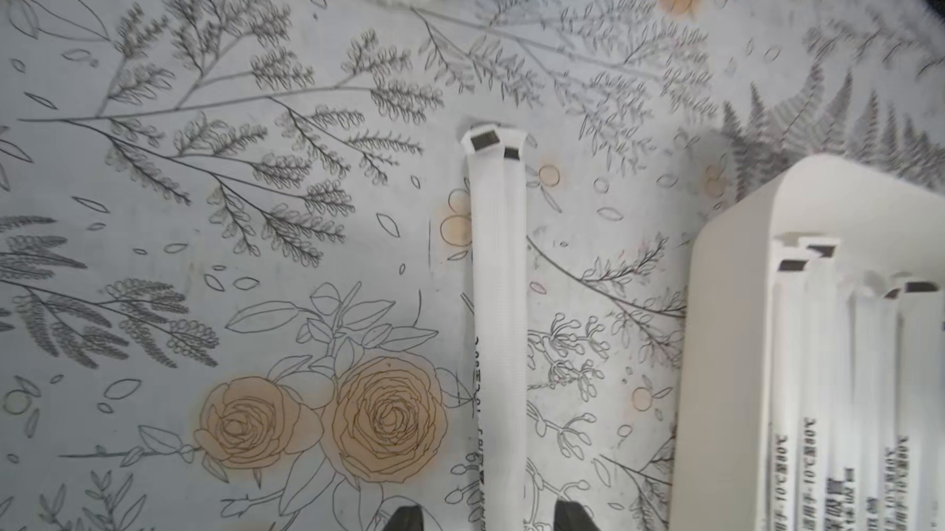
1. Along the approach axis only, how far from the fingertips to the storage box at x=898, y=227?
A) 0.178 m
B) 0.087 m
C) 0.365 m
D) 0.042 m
B
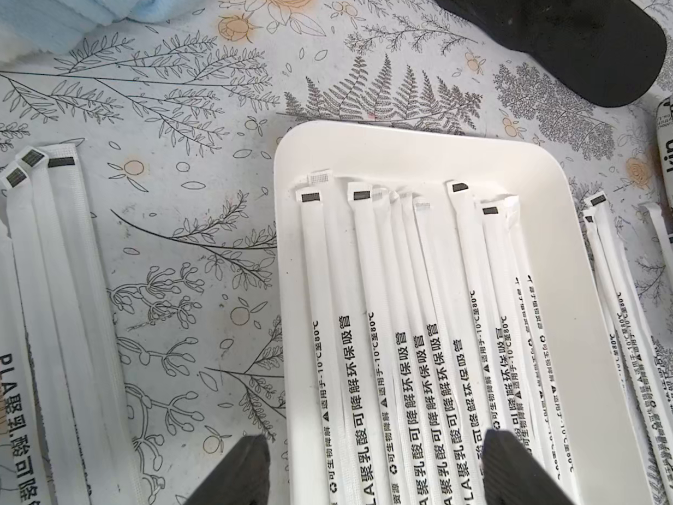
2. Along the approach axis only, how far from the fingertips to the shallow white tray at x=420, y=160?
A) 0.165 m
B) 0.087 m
A
